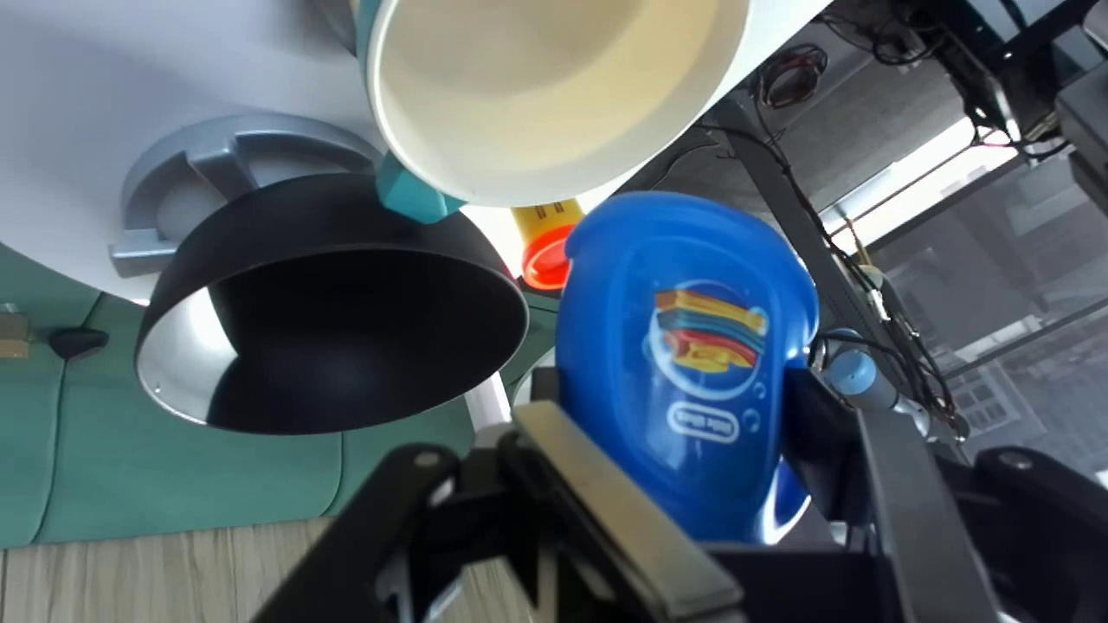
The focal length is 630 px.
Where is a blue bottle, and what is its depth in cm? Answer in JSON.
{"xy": [690, 308], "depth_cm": 14.8}
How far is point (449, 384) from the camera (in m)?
0.353
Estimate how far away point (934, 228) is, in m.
3.428
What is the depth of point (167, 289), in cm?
23.5
